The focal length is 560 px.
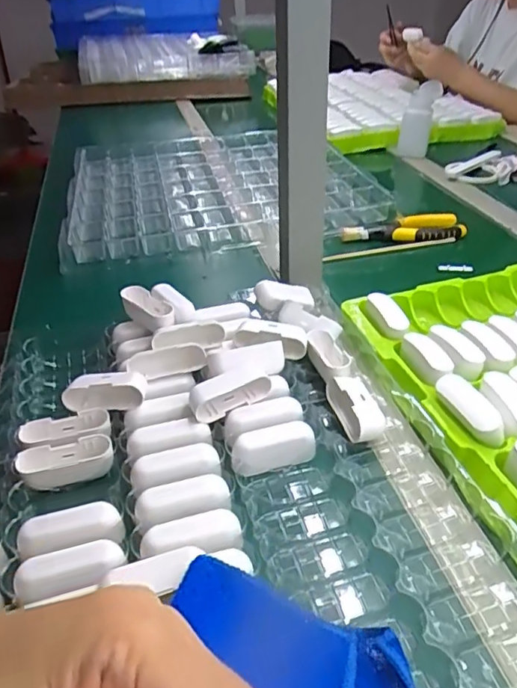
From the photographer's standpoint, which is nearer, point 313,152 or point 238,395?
point 238,395

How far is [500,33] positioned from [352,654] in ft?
4.60

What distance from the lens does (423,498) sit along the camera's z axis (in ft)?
1.31

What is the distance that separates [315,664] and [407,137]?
92.6 centimetres

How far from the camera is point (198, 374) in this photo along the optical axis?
485 millimetres

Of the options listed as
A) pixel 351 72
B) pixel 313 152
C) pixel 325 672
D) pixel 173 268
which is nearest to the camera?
pixel 325 672

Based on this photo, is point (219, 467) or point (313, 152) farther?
point (313, 152)

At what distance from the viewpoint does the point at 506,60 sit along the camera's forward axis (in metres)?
1.27

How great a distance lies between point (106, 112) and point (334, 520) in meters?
1.48

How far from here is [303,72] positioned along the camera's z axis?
1.630 ft

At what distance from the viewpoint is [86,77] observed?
4.683 feet

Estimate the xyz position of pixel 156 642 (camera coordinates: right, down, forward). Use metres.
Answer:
(-0.027, 0.079, 0.150)

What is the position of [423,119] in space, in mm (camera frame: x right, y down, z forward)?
(288, -391, 975)

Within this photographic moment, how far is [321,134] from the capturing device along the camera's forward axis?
0.54 metres

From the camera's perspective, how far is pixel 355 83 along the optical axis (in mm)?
1426

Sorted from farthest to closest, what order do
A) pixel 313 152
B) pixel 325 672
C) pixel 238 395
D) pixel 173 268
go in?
pixel 173 268 → pixel 313 152 → pixel 238 395 → pixel 325 672

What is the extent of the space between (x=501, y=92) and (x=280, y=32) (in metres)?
0.89

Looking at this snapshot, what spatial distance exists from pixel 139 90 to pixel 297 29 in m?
1.16

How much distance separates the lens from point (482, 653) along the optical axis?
309 millimetres

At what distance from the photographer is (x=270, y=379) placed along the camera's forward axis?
1.532 feet

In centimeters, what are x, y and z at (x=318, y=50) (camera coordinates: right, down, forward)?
(5.2, -25.4, 48.7)

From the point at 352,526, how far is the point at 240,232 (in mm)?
478

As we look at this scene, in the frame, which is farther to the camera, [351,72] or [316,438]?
[351,72]
